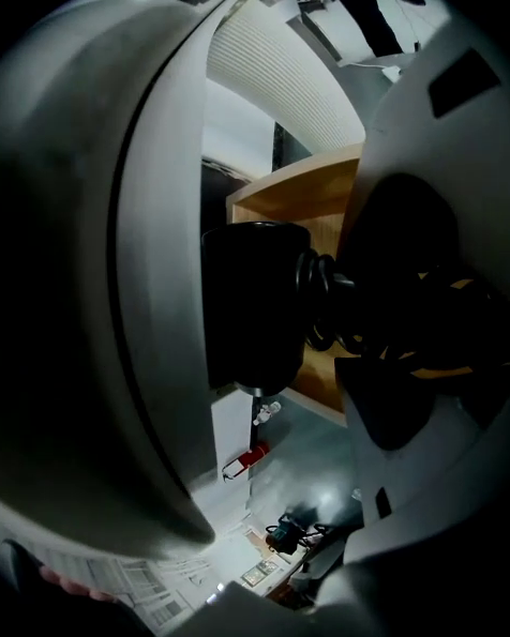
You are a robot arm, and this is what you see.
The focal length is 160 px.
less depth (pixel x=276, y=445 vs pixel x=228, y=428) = Pixel x=228, y=428.
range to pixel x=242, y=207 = 0.165 m.
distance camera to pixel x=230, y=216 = 0.163 m.
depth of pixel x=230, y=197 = 0.158 m.
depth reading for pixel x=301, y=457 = 1.068 m.
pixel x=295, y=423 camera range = 1.046 m.
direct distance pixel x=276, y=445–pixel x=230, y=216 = 1.603 m.
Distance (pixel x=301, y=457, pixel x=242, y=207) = 1.612 m.
